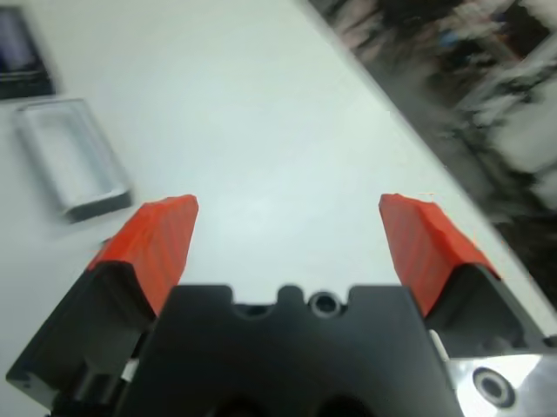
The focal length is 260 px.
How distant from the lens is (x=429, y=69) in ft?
9.408

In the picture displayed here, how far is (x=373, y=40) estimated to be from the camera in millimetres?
2330

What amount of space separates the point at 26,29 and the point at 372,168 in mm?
429

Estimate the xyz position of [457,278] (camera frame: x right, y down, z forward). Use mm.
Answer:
(48, 15, 73)

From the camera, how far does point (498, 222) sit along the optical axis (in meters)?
2.007

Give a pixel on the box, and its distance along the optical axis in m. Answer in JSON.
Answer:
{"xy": [70, 156], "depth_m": 0.206}

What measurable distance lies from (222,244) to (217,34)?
340 mm

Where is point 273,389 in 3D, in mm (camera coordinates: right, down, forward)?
(-2, 27, 43)

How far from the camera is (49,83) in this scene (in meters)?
0.219

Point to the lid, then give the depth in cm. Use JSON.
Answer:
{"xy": [23, 53], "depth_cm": 21.3}

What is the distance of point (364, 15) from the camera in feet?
7.299

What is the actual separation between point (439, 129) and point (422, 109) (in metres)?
0.240

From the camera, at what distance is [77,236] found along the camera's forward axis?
7.58 inches

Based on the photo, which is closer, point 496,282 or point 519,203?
point 496,282

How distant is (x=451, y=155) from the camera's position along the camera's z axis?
220.3 centimetres

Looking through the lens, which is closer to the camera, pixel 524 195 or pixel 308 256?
pixel 308 256

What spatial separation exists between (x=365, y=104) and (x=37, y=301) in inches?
21.18

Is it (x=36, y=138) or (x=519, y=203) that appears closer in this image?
(x=36, y=138)

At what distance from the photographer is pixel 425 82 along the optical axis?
2814mm
